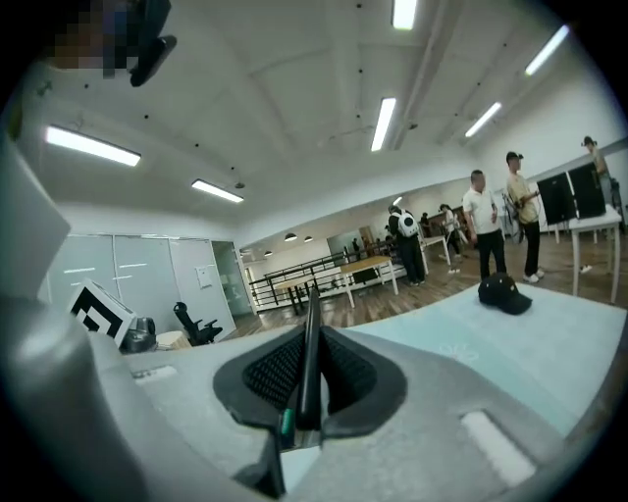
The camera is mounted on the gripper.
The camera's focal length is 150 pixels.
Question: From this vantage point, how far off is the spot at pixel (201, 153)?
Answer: 2.06 m.

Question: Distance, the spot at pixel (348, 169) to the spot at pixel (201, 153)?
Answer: 3.45 m.

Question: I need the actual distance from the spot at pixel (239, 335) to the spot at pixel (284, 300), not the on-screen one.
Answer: 1.79 m.

